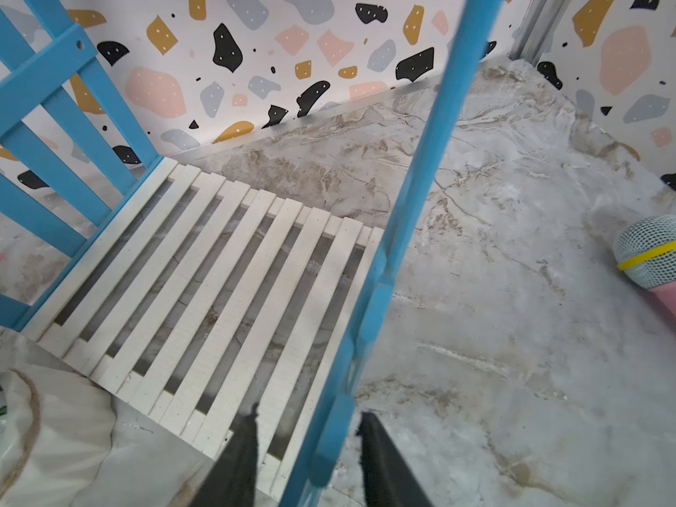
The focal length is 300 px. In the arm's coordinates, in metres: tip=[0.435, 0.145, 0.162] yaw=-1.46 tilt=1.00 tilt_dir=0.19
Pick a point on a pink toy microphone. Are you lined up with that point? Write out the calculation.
Pink toy microphone: at (647, 258)
Going straight down, the gripper lands at: (335, 439)
Offset right in the picture ≈ 0.244 m
Offset up in the picture ≈ 0.112 m
Picture right, in the arm's axes = (cos(yaw), sin(yaw)) = (cos(-1.46), sin(-1.46)) = (0.111, -0.994)
Picture up, in the arm's axes = (-sin(yaw), cos(yaw)) = (0.994, 0.111)
Move = offset right · picture right + offset up · picture up = 0.244 · (0.111, -0.994) + 0.112 · (0.994, 0.111) = (0.138, -0.230) m
New position = tip + move = (0.435, 0.145) + (0.138, -0.230) = (0.573, -0.085) m
Distance to move = √(0.138² + (-0.230)²) = 0.268 m
Lined up (within 0.02 m)? 0.268 ≥ 0.02, so no
